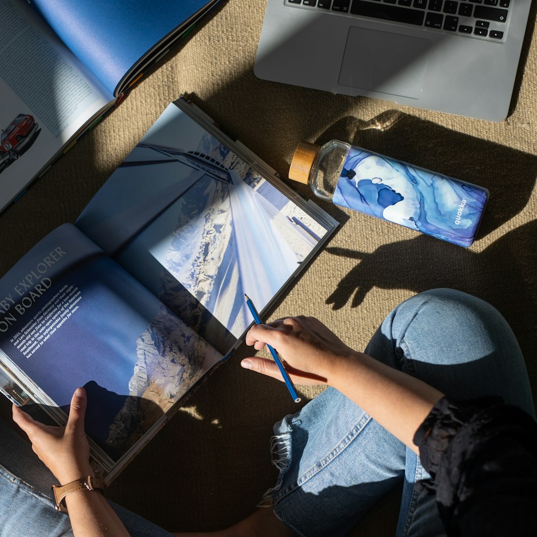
### Estimate how far from the lens the blue pencil is. (Unit: cm)
From where the picture was taken, the blue pencil is about 77 centimetres away.

### What is the real-world size of the wooden bottle cap at its longest in cm?
In real life, the wooden bottle cap is about 5 centimetres long.

